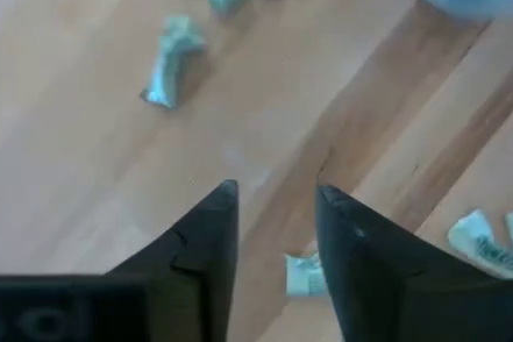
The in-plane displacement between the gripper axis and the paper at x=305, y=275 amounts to 2 cm to the right and 9 cm down.
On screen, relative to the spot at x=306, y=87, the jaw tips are lower.
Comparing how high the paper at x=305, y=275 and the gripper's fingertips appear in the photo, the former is lower.
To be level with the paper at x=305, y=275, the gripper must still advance 8 cm.
